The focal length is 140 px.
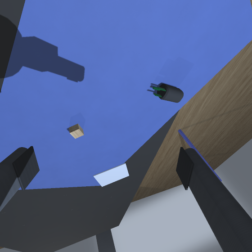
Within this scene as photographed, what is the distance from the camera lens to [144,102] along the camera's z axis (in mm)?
284

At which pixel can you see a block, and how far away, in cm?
(76, 131), 25.6 cm

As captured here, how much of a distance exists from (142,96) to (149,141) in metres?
0.165

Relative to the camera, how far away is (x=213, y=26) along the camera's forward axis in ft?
0.715

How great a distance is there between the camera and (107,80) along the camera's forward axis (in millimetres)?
222

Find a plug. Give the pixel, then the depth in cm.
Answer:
(168, 93), 25.0 cm

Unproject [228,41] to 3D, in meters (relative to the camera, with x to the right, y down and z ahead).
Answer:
(0.176, -0.146, 0.248)

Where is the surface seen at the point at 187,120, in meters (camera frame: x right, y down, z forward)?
(0.887, -0.082, 2.099)

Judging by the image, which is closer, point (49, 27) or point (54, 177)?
point (49, 27)

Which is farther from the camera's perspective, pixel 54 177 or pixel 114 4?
pixel 54 177

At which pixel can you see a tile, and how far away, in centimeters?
[112, 175], 46.4 centimeters

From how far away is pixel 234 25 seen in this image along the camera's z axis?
23.0cm

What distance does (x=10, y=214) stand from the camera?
1.380 ft

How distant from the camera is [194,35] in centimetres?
21.9

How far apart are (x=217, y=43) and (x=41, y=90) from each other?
28.8 centimetres

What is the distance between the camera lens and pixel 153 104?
296mm

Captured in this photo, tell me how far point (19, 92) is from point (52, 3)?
113 millimetres

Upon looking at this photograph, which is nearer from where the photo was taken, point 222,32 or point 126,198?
point 222,32

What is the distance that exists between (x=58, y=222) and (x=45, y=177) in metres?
0.416

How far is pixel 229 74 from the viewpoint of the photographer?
1690 mm
